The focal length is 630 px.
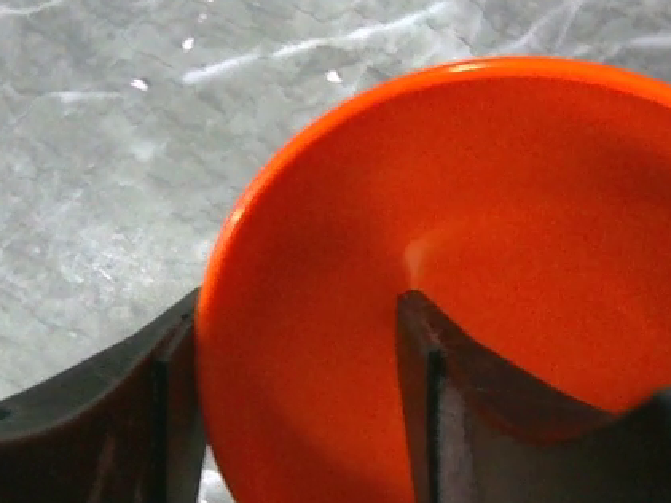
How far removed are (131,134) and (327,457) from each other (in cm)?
11.8

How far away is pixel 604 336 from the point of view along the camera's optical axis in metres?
0.129

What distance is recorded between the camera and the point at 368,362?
14.4 cm

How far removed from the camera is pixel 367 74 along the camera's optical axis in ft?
0.588

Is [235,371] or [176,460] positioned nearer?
[176,460]

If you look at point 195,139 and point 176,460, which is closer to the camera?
point 176,460

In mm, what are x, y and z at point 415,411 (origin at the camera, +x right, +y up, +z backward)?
(15, -31, -122)

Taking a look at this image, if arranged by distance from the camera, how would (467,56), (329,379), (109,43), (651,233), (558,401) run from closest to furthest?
(558,401) → (651,233) → (329,379) → (467,56) → (109,43)

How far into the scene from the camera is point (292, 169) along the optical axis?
4.44 inches

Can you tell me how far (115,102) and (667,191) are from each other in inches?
6.26

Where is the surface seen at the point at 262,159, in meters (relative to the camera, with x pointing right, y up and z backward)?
(-0.022, 0.028, -0.189)

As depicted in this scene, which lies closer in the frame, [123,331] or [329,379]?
[329,379]

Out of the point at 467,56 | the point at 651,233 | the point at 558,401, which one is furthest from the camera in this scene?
the point at 467,56

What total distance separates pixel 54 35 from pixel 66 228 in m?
0.062

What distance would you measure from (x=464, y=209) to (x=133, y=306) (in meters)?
0.122

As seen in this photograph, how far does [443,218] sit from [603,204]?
0.031 meters

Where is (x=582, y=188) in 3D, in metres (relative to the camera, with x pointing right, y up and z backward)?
(0.048, 0.012, -0.120)

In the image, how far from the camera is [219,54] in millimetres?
187

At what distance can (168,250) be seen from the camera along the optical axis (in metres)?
0.199

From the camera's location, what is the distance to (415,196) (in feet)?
0.420

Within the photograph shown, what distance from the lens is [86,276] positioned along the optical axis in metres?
0.207

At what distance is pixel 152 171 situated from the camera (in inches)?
7.75

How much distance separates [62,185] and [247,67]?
0.242ft
